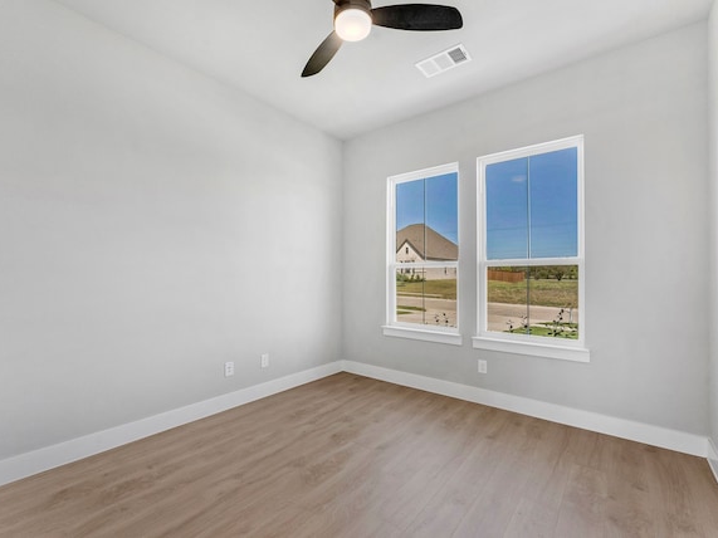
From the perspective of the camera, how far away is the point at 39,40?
2097 millimetres

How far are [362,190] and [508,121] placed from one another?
69.1 inches

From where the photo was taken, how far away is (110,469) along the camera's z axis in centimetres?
213

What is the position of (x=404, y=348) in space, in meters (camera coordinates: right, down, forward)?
(0.50, 0.90, 3.92)

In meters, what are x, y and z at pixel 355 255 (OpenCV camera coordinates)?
(-0.06, -0.17, 4.39)

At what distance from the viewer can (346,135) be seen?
4332mm

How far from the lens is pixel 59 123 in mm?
2183

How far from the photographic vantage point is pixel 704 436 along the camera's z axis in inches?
95.8

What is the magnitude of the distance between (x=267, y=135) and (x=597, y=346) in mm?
3526

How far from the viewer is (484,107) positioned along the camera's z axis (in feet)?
11.1

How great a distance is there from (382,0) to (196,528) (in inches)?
124

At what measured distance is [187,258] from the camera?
9.38ft

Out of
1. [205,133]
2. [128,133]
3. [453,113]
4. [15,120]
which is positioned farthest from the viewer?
[453,113]

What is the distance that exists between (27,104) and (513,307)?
13.0 feet

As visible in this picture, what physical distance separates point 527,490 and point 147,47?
401cm

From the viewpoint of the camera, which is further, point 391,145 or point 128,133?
point 391,145

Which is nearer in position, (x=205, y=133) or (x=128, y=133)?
(x=128, y=133)

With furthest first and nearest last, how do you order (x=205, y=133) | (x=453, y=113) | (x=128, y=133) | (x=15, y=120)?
1. (x=453, y=113)
2. (x=205, y=133)
3. (x=128, y=133)
4. (x=15, y=120)

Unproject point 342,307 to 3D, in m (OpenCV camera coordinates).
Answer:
(-0.22, 0.49, 4.47)

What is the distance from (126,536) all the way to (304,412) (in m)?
1.61

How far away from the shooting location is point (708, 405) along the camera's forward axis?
2428mm

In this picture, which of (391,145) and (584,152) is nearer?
(584,152)

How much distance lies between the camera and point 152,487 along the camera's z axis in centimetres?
197
